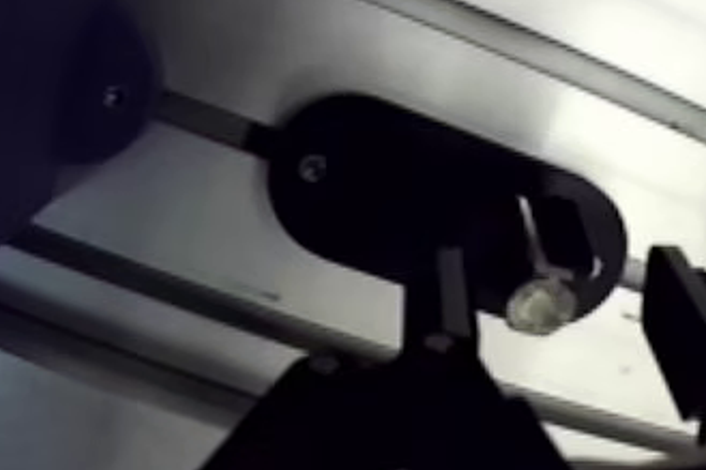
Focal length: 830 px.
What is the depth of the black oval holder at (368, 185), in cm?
23.2
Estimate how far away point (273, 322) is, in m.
0.24
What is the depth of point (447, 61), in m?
0.22
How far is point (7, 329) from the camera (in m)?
0.22
